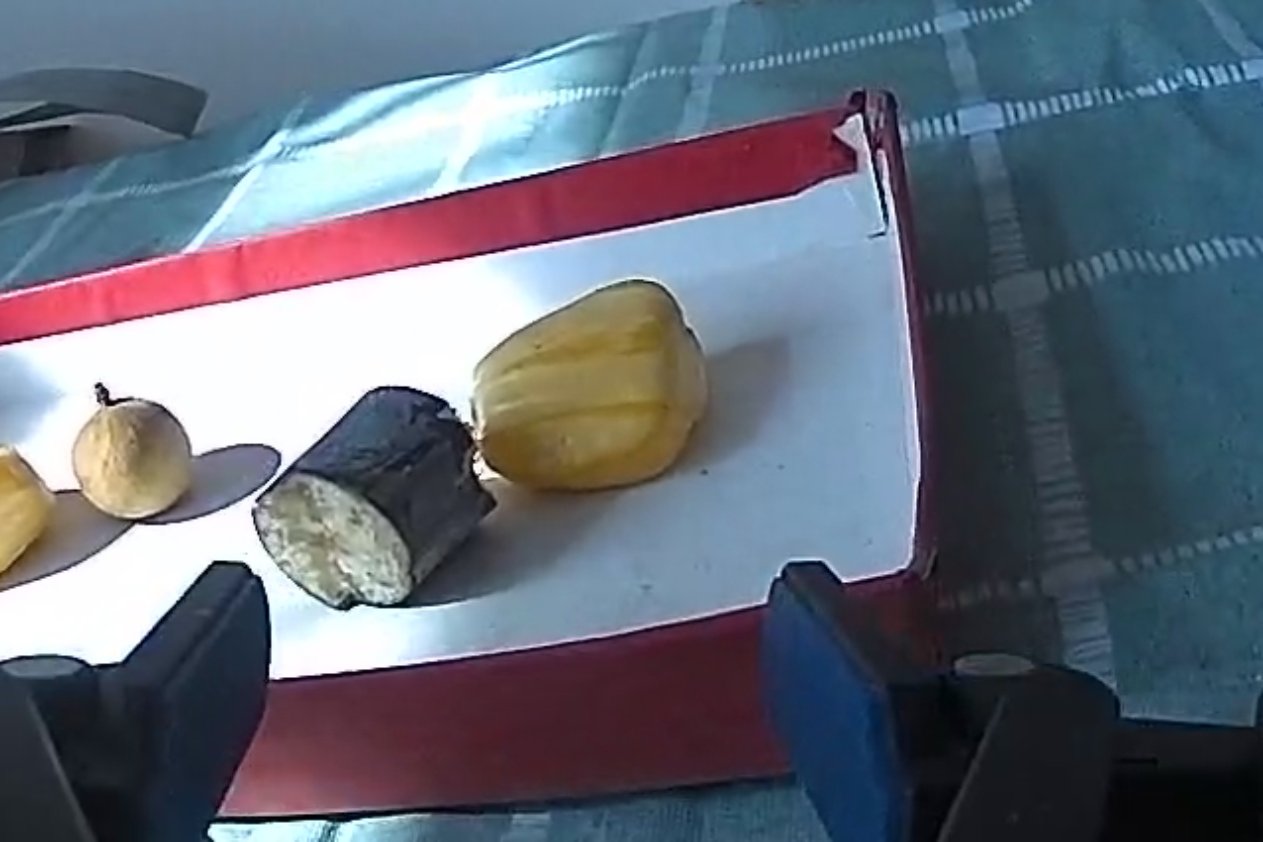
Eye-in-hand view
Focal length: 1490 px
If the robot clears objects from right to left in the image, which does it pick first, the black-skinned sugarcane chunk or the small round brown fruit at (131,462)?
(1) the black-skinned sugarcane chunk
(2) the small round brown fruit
(1)
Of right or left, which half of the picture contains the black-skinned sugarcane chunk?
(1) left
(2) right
(1)
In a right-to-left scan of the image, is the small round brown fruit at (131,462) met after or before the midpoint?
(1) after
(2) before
(1)
